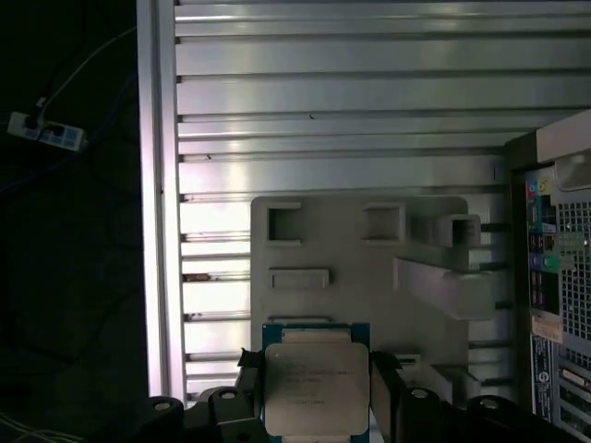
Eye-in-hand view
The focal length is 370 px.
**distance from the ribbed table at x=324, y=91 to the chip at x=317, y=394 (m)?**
0.302

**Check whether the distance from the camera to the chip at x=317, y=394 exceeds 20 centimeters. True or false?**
false

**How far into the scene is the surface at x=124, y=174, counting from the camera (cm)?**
116.9

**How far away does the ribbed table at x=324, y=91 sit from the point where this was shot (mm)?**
369

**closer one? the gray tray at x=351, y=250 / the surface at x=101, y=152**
gray tray at x=351, y=250

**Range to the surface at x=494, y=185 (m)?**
0.373

